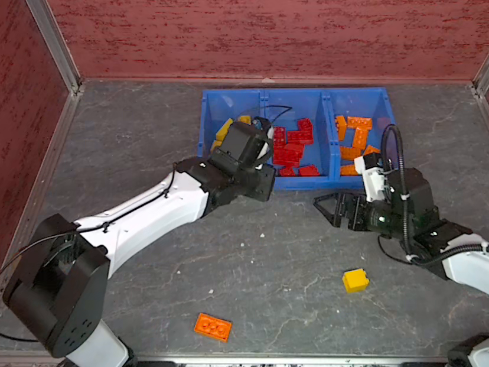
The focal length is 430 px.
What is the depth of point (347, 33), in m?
1.133
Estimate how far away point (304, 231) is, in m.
0.952
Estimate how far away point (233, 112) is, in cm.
114.4
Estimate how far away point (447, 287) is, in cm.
87.4
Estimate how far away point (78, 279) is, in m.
0.439
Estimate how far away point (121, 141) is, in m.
1.111
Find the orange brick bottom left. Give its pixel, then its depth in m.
(218, 328), 0.810 m
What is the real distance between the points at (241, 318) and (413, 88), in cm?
78.3
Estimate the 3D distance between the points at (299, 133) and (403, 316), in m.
0.472
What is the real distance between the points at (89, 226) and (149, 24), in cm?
74.5
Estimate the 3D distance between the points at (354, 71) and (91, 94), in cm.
75.9
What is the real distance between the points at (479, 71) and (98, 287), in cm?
117.2
